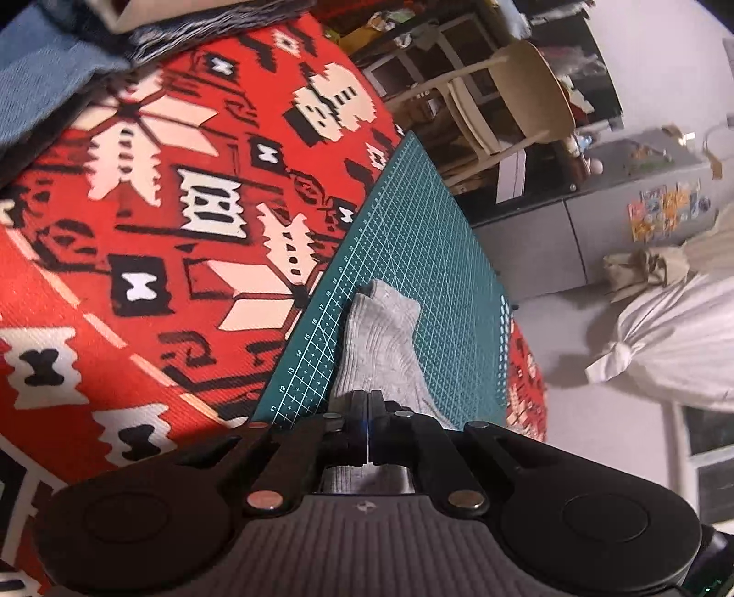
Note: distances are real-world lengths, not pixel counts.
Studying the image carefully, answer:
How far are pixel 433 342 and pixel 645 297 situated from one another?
5.053ft

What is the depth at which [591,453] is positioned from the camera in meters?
1.052

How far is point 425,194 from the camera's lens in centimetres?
32.3

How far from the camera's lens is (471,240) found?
1.326 feet

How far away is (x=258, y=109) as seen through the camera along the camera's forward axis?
0.168m

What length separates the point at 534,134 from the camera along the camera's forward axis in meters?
0.857

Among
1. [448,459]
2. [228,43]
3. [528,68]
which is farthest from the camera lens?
[528,68]

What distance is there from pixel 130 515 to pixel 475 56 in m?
1.815

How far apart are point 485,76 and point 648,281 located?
121.6cm

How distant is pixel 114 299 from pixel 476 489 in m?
0.126

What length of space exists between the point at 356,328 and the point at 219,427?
0.088 m

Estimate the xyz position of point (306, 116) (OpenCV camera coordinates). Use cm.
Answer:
(-4.1, -14.1, 20.3)

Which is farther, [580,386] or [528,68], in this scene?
[580,386]

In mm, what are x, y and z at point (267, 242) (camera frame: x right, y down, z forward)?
(-49, -39, 161)

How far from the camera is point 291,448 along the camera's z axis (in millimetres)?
82

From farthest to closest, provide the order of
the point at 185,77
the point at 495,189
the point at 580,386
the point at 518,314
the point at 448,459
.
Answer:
the point at 518,314, the point at 495,189, the point at 580,386, the point at 185,77, the point at 448,459

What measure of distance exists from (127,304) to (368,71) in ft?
5.893

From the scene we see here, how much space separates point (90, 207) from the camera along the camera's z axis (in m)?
0.092

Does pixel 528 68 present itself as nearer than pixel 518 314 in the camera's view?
Yes

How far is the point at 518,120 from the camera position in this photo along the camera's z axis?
851 mm

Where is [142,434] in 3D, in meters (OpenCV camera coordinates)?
(-0.079, 0.040, 0.097)

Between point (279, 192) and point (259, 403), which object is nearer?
point (259, 403)

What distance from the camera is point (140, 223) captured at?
10.9 cm
